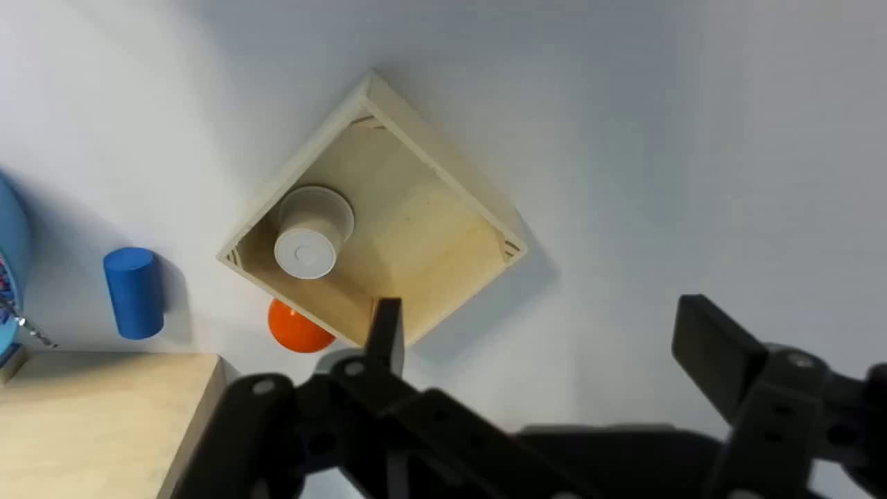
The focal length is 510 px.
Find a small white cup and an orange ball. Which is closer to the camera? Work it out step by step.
Small white cup: at (314, 222), depth ≈ 30.2 cm
Orange ball: at (299, 328), depth ≈ 34.9 cm
Comparison: 30.2 < 34.9
Closer to the camera: small white cup
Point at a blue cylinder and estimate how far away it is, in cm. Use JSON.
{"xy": [134, 295], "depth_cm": 34.6}
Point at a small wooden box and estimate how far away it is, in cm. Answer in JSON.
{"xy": [429, 229], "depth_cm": 35.8}
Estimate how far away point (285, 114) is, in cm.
31.4
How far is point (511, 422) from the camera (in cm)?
48.8
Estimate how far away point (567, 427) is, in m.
0.51
